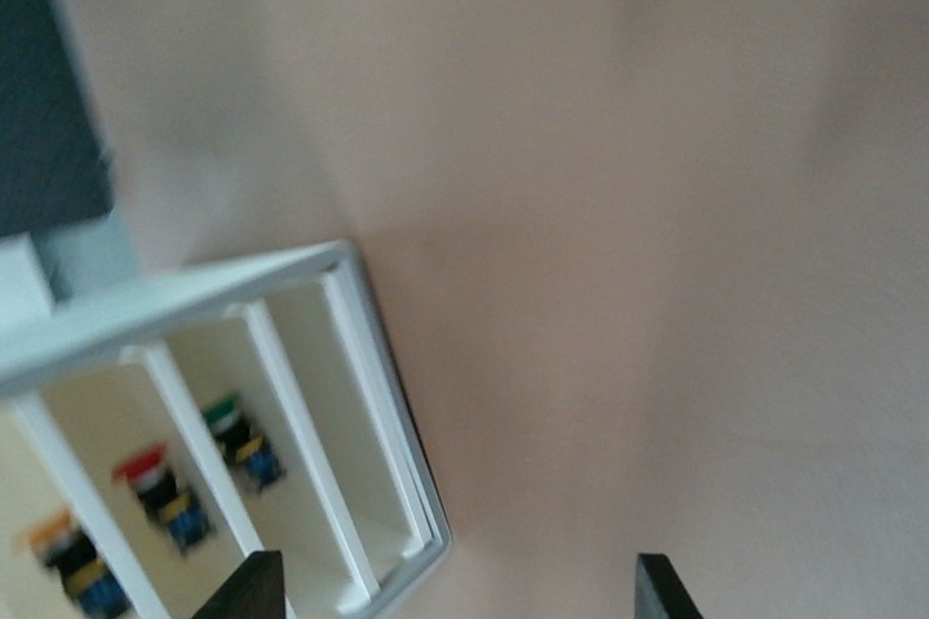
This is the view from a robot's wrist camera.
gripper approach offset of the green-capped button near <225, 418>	309 mm
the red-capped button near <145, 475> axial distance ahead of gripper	252 mm
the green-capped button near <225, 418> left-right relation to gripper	Left
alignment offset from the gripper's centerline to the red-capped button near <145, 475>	Left 240 mm, then down 41 mm
